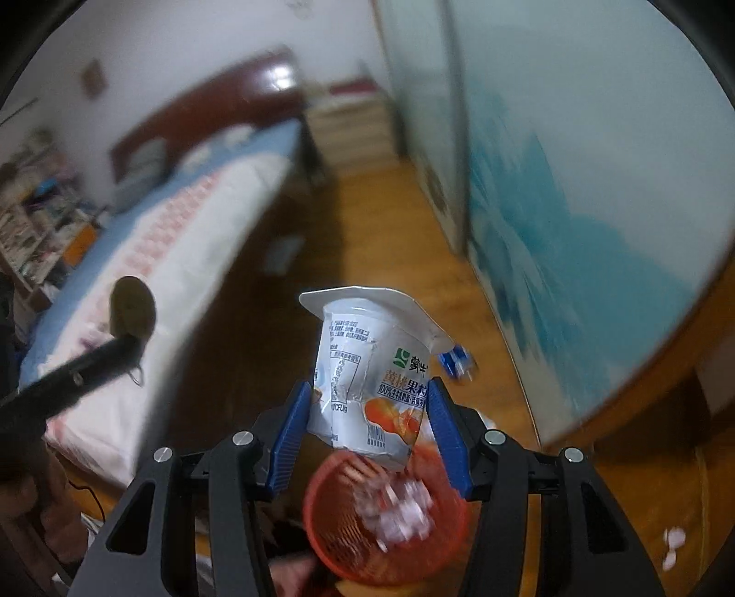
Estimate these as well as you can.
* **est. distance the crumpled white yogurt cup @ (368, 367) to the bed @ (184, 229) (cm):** 82.6
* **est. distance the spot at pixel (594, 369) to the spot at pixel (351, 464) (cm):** 47.3
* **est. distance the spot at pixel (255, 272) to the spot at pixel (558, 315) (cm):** 71.9
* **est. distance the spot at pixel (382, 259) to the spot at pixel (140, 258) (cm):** 91.7
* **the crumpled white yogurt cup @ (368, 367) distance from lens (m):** 0.105
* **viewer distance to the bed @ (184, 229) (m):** 0.672
